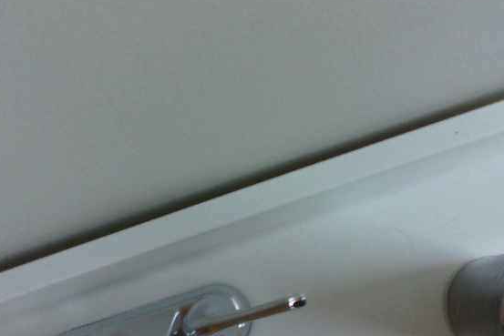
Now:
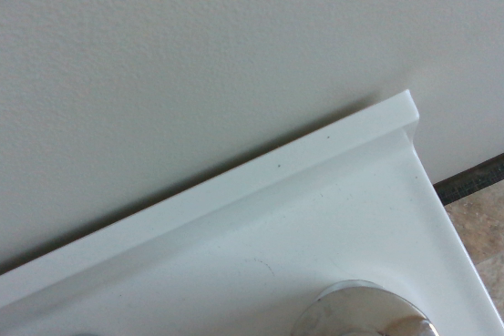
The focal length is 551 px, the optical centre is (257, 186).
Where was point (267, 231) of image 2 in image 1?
[410, 202]
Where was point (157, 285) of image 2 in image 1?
[296, 244]
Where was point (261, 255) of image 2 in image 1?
[401, 225]
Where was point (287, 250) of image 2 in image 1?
[428, 223]
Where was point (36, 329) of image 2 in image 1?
[175, 274]
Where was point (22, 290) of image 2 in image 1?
[186, 229]
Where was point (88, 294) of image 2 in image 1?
[230, 245]
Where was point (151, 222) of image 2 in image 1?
[318, 177]
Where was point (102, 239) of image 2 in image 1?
[270, 189]
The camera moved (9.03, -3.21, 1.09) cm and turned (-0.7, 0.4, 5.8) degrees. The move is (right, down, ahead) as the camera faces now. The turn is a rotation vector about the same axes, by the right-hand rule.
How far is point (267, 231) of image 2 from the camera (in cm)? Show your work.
In image 1: (410, 202)
Lens distortion: small
Without the rotation = (410, 202) rotated by (0.7, -0.4, -5.8) degrees = (406, 180)
Disparity in x = 406 - 267 = 139 px
Pixels from centre = 406 - 257 = 149 px
Depth = (focal length * move right - pixels from centre * move ahead) / disparity = (551 * 9.03 - 149 * 1.09) / 139 = (4975.53 - 162.41) / 139 = 4813.12 / 139 = 34.6 cm
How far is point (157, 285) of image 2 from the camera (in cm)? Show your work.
In image 1: (296, 244)
Lens distortion: small
Without the rotation = (296, 244) rotated by (0.7, -0.4, -5.8) degrees = (297, 233)
Disparity in x = 297 - 157 = 140 px
Pixels from centre = 297 - 257 = 40 px
Depth = (focal length * move right - pixels from centre * move ahead) / disparity = (551 * 9.03 - 40 * 1.09) / 140 = (4975.53 - 43.6) / 140 = 4931.93 / 140 = 35.2 cm
